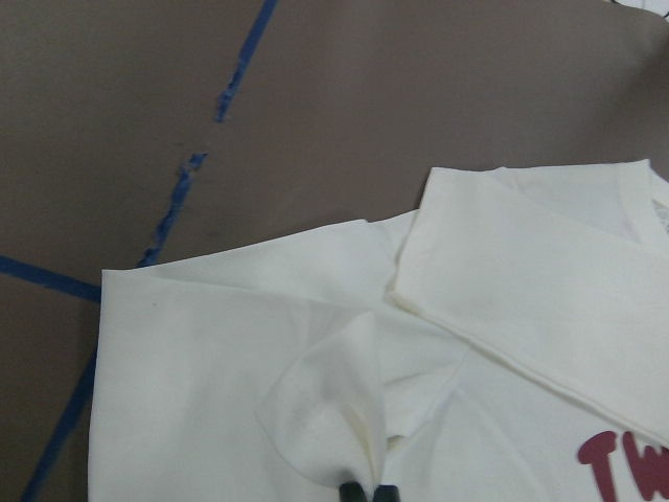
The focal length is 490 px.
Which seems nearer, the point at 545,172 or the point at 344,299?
the point at 344,299

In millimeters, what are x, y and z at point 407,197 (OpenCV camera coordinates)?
(53, -42, 360)

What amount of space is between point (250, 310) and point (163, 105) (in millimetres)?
178

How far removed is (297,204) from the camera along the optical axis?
344 mm

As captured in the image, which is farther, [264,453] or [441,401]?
[441,401]

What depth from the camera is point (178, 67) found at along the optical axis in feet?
1.206

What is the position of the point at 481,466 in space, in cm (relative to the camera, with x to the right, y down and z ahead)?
(9.0, 13.1, 29.9)

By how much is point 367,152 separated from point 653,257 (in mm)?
236

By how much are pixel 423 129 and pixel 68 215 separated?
0.263 meters

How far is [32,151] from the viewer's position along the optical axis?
32.8 cm

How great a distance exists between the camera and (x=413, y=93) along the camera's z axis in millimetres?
392

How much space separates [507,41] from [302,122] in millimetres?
206

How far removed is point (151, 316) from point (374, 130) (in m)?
0.213

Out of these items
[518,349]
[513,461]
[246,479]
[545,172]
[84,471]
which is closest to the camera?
[246,479]

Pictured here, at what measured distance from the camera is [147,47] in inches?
14.55

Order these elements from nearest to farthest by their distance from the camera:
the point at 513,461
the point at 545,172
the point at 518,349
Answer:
the point at 513,461 → the point at 518,349 → the point at 545,172

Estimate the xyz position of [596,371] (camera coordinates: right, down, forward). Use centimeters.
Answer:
(17.9, 8.1, 33.2)

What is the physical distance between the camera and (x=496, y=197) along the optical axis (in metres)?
0.371

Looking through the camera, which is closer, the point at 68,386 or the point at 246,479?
the point at 246,479

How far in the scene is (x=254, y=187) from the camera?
34.3 cm

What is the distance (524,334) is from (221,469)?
21.3 cm

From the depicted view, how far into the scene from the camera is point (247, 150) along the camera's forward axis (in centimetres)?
35.2

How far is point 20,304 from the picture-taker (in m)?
0.294
